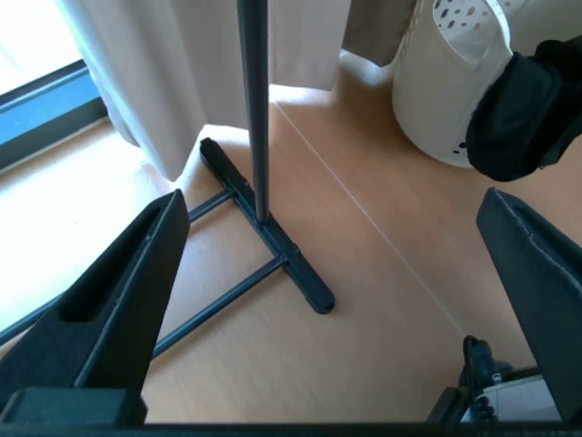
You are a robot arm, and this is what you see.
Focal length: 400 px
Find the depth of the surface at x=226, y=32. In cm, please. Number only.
56.5
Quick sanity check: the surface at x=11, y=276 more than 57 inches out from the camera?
Nope.
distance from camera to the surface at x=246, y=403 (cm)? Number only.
65.2
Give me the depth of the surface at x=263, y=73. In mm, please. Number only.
366
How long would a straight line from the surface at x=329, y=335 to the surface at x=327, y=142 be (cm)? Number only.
39.3
